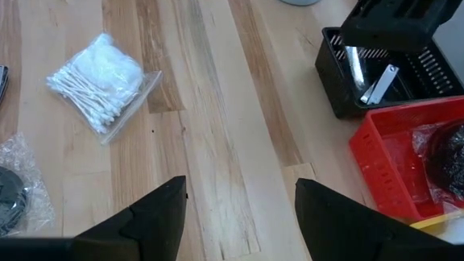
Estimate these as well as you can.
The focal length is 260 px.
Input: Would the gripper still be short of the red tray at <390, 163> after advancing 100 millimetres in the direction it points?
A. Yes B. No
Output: A
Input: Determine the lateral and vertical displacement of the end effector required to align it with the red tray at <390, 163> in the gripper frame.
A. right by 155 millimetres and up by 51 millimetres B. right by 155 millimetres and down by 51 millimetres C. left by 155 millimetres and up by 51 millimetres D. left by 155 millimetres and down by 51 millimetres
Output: B
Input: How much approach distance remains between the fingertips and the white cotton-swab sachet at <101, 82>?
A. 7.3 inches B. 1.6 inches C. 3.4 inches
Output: A
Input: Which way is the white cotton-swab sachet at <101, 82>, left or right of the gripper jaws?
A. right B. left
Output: B
